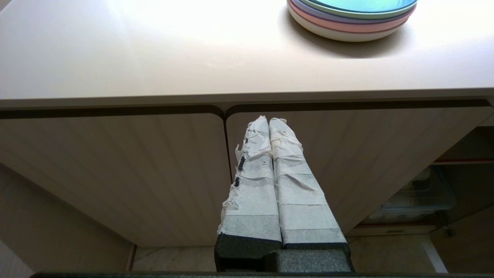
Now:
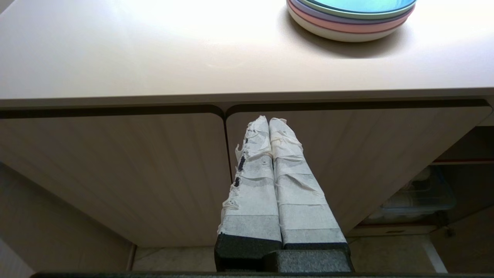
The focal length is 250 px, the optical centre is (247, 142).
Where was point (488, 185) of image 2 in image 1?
[488, 185]
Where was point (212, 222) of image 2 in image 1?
[211, 222]
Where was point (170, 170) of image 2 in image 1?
[169, 171]
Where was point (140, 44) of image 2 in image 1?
[139, 44]
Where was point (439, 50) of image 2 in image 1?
[440, 49]
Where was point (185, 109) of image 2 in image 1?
[185, 109]
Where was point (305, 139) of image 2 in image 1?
[305, 139]
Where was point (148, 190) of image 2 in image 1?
[148, 190]
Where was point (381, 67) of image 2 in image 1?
[382, 67]
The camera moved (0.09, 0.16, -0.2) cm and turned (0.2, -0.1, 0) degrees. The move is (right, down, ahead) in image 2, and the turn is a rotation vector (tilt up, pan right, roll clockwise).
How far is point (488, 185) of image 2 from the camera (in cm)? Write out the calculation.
Same point in image 1: (488, 185)
Lens distortion: small
With the camera's turn undone = (488, 185) rotated by (-0.2, 0.1, 0) degrees = (489, 186)
Parallax in x = 489 - 488 = 1 px, too small to triangulate
Depth: about 77.0 cm
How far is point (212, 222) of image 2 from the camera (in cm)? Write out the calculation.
Same point in image 1: (211, 222)
Lens distortion: small
With the camera's turn undone = (211, 222) rotated by (-0.2, 0.1, 0) degrees = (211, 223)
Parallax in x = 211 - 212 = -1 px, too small to triangulate
Depth: about 75.9 cm
